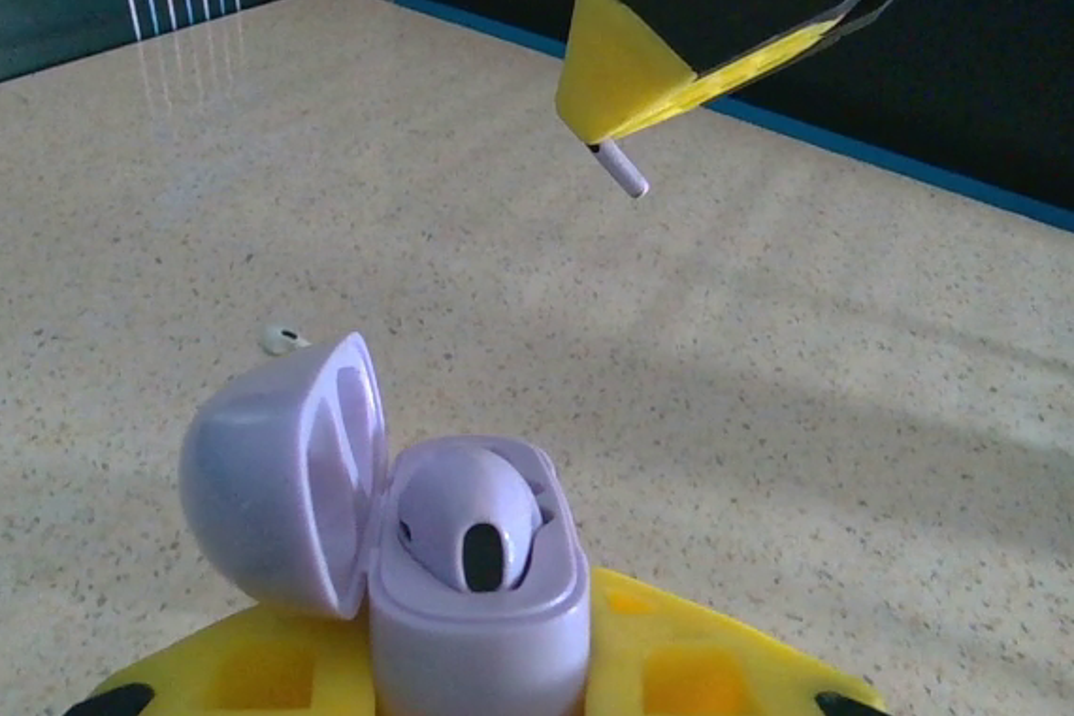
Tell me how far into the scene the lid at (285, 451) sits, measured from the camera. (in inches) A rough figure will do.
2 inches
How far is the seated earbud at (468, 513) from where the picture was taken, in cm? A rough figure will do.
6 centimetres
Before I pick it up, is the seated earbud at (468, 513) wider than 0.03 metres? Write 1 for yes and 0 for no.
0
